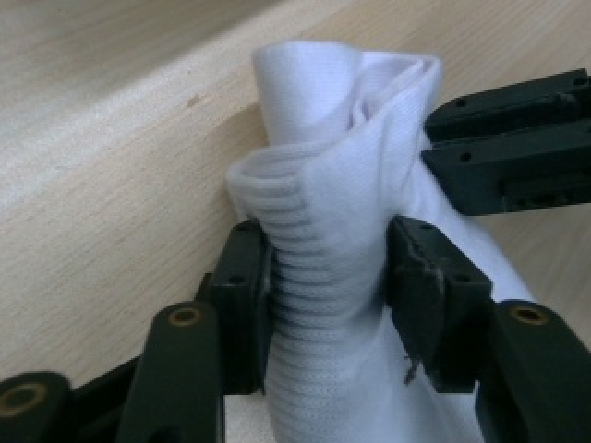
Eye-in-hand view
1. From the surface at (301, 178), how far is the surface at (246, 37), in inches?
It's about 2.7 in.
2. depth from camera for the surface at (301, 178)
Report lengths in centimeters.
Somewhere near 7.6 cm.
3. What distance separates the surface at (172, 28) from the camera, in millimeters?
Around 113 mm.
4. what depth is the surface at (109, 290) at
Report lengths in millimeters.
102 mm from the camera.
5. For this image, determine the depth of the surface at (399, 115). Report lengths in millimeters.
It's roughly 90 mm from the lens.
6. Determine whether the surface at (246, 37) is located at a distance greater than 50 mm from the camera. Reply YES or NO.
YES
